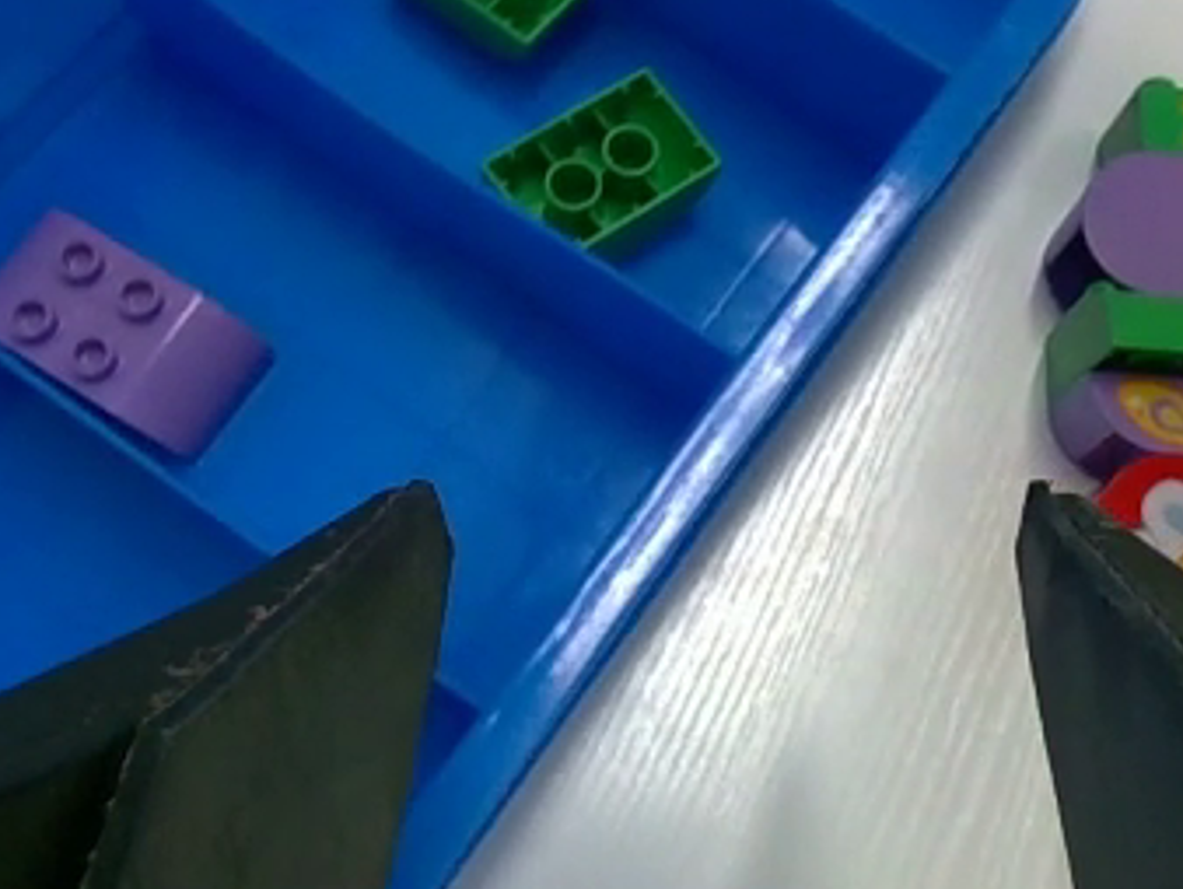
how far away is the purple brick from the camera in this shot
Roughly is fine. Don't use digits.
thirty centimetres
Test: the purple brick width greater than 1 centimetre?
yep
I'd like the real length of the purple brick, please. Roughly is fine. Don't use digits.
six centimetres
